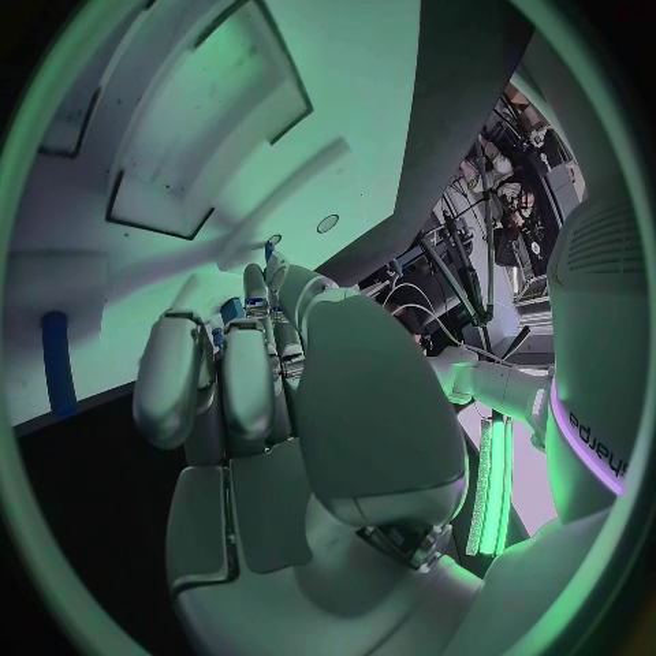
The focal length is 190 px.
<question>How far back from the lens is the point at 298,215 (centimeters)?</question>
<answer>I'd estimate 12.5 cm.</answer>
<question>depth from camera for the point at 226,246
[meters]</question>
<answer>Depth: 0.115 m.</answer>
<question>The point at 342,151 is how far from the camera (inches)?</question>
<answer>I'd say 3.7 in.</answer>
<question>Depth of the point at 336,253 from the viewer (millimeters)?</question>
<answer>It's about 265 mm away.</answer>
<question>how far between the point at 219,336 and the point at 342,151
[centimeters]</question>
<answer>Estimated: 20.7 cm.</answer>
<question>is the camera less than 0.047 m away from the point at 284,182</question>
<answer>nope</answer>
